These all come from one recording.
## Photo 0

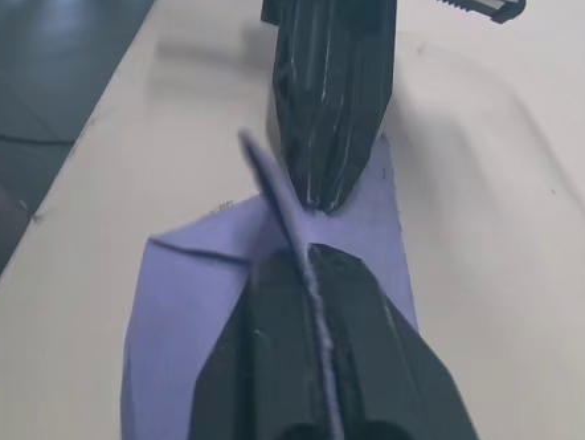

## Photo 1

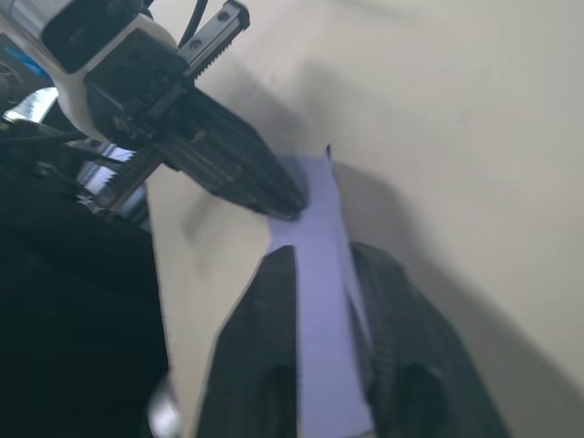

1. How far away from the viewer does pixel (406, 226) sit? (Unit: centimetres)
12.1
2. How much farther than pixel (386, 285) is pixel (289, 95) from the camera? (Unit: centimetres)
12.3
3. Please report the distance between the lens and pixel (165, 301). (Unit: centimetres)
18.4
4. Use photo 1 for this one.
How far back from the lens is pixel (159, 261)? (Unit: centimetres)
20.4
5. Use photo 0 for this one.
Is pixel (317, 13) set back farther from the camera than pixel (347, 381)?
Yes.
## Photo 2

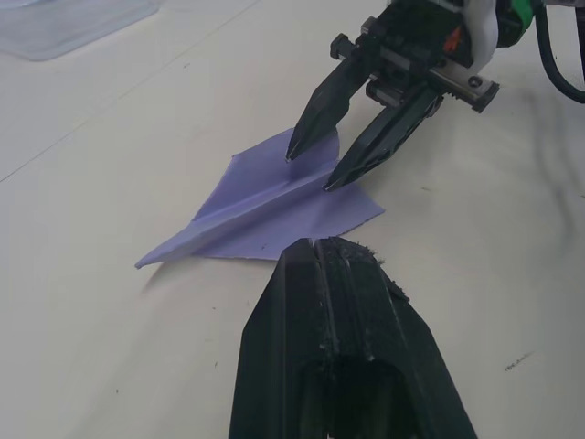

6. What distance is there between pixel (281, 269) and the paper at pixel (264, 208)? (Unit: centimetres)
14.3
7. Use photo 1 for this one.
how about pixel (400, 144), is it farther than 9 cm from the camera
Yes.
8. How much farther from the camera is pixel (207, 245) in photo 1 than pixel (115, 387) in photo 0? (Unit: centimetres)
9.3
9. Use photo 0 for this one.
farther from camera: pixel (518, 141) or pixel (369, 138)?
pixel (518, 141)
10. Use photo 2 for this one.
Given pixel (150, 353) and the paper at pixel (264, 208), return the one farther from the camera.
paper at pixel (264, 208)
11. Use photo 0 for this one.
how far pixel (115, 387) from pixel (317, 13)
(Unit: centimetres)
11.0
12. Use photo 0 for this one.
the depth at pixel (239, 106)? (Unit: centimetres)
15.3
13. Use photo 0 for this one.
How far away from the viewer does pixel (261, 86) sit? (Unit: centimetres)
16.4
